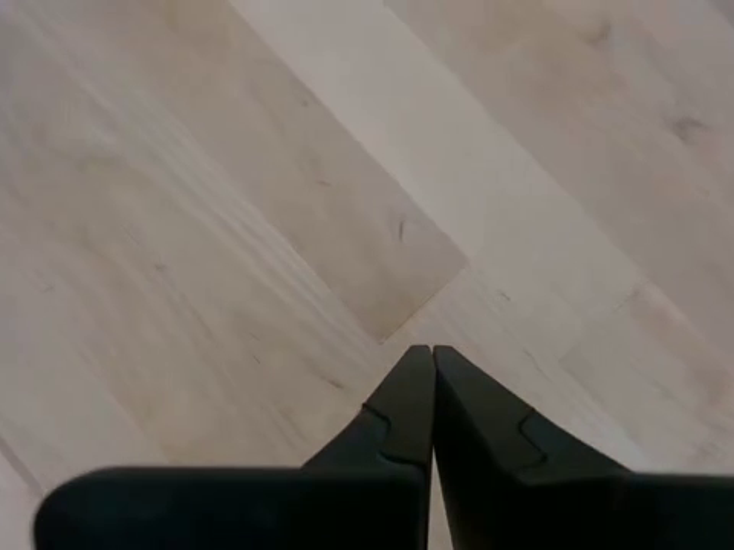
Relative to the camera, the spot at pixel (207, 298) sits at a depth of 20 centimeters.
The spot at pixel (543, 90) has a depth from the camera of 19 centimeters.
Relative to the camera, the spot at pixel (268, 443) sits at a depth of 19 centimeters.
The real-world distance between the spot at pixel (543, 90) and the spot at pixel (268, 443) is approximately 18 centimeters.
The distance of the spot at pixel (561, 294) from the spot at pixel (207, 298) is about 14 centimeters.
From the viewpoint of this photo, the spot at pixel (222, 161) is 20 centimeters away.
